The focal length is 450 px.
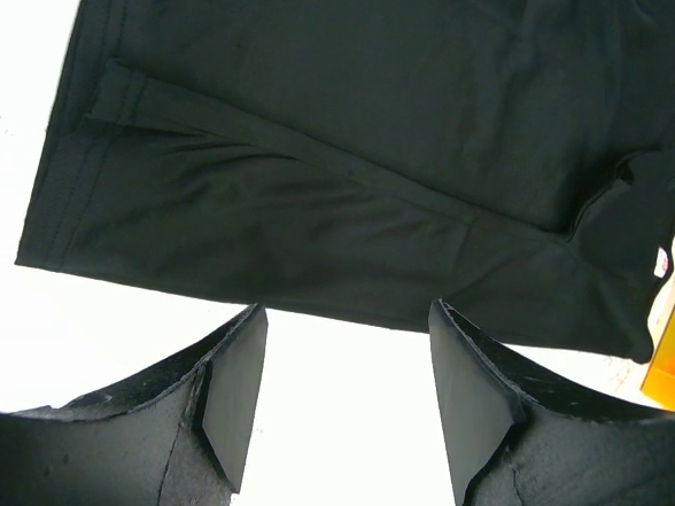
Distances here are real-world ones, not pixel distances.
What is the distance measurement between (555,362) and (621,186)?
0.181 meters

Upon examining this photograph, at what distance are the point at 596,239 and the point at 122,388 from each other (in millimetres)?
449

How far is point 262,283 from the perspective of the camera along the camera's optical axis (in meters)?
0.280

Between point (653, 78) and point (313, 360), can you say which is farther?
point (653, 78)

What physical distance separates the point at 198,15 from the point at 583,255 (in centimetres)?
38.0

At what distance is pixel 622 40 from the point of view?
38.0 centimetres

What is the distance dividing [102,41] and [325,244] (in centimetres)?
16.2

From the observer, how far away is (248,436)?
122 mm

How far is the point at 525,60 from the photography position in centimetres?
33.9

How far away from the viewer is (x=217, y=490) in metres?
0.095

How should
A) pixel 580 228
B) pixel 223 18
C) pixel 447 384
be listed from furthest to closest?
pixel 580 228
pixel 223 18
pixel 447 384

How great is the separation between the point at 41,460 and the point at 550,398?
0.225 feet

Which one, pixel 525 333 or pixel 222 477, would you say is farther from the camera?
pixel 525 333

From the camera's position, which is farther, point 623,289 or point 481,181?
point 623,289

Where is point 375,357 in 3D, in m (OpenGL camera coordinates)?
(0.029, -0.079, -0.338)

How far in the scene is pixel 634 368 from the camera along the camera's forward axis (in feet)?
1.714

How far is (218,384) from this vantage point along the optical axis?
95 mm

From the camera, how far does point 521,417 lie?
0.222 feet

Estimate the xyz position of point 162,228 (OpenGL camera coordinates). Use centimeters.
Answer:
(-9.4, 1.3, -24.4)

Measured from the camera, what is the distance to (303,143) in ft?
0.891

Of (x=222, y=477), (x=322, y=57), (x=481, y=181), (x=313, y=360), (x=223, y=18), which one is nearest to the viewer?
(x=222, y=477)

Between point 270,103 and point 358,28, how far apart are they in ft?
0.243

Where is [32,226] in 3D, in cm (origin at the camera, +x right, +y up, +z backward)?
(-14.3, 1.2, -21.3)
